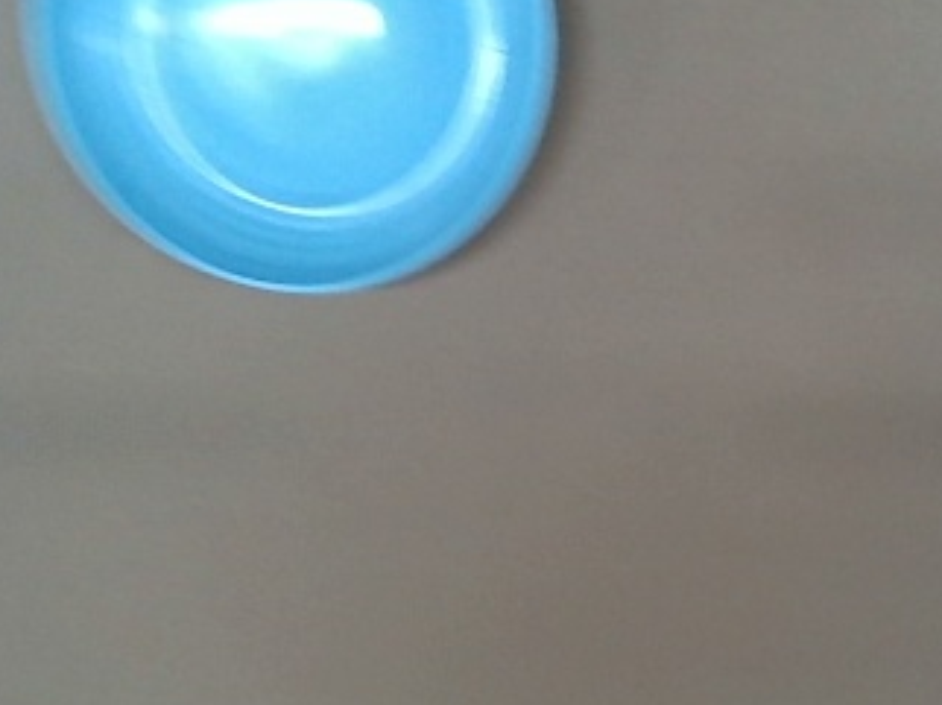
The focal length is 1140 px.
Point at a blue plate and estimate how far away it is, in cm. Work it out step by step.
Position in the image: (294, 13)
Edge pixels: (24, 21), (554, 21)
Apparent size = 554 - 24 = 530 px
True size ≈ 20.3 cm
Depth = focal length × true size / apparent size = 1140 × 20.3 / 530 = 43.7 cm
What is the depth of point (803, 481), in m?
0.504
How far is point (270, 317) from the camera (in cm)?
48.5
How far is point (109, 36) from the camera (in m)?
0.445
